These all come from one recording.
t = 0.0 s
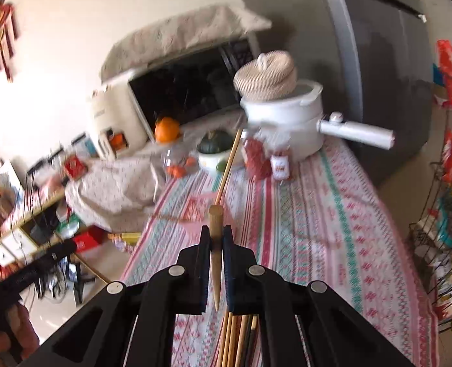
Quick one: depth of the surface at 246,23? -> 50.5 centimetres
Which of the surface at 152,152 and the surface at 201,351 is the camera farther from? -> the surface at 152,152
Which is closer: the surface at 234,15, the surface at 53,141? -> the surface at 234,15
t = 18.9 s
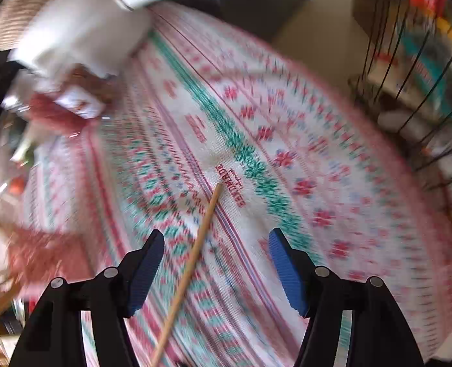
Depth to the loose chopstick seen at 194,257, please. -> 16.0 centimetres
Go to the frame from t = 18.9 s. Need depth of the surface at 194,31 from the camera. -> 23.0 centimetres
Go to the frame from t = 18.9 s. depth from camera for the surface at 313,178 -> 14.7 centimetres
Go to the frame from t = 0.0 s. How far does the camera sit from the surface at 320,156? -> 52.0 centimetres
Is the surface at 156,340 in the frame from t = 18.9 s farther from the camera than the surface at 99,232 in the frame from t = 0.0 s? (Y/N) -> N
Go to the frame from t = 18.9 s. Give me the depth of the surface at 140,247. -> 17.7 centimetres
